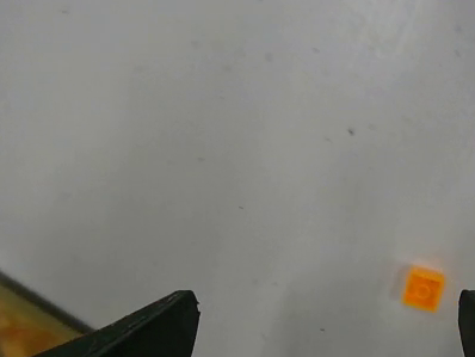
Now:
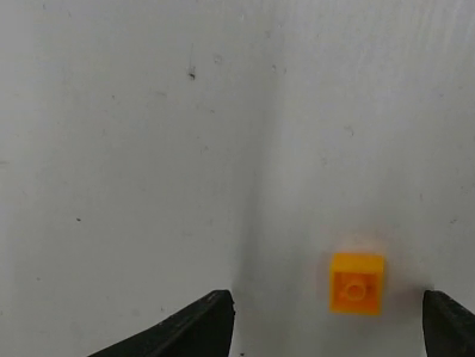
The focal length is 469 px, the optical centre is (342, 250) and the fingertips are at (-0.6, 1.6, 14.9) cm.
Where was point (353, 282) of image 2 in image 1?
[423, 285]
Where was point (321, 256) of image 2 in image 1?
[402, 266]
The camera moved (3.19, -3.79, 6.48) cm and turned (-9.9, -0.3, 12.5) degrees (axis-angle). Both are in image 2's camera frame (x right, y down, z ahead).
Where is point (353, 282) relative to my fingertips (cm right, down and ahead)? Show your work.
Match in image 1: (423, 285)
Lens distortion: small
Corrected for the turn = (423, 285) rotated by (9.9, 0.3, -12.5) degrees = (423, 186)
Shift in y = 186 - 282 = -96 px
Pixels from centre = 186 - 250 = -64 px
Depth = (focal length × move down - pixels from centre × move ahead) / shift = (469 × (-3.79) - (-64) × 6.48) / (-96) = (-1777.51 - (-414.72)) / (-96) = -1362.79 / (-96) = 14.2 cm
Right of the camera = (x - centre x) × depth / focal length = (353 - 342) × 14.2 / 469 = 0.3 cm
Down from the camera = (y - centre y) × depth / focal length = (282 - 250) × 14.2 / 469 = 1.0 cm
From the fingertips = (right, down, depth) - fingertips = (0.3, 1.0, 14.2) - (-0.6, 1.6, 14.9) = (0.9, -0.6, -0.7) cm
Between the fingers? yes
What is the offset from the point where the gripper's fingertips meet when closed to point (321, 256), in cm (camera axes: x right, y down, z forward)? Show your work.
Match in image 1: (402, 266)
Lens distortion: small
Corrected for the turn = (402, 266) rotated by (9.9, 0.3, -12.5) degrees = (398, 171)
Shift in y = 171 - 256 = -85 px
Pixels from centre = 171 - 250 = -79 px
Depth = (focal length × move down - pixels from centre × move ahead) / shift = (469 × (-3.79) - (-79) × 6.48) / (-85) = (-1777.51 - (-511.92)) / (-85) = -1265.59 / (-85) = 14.9 cm
Right of the camera = (x - centre x) × depth / focal length = (321 - 342) × 14.9 / 469 = -0.7 cm
Down from the camera = (y - centre y) × depth / focal length = (256 - 250) × 14.9 / 469 = 0.2 cm
From the fingertips = (right, down, depth) - fingertips = (-0.7, 0.2, 14.9) - (-0.6, 1.6, 14.9) = (-0.1, -1.4, 0.0) cm
Between the fingers? maybe
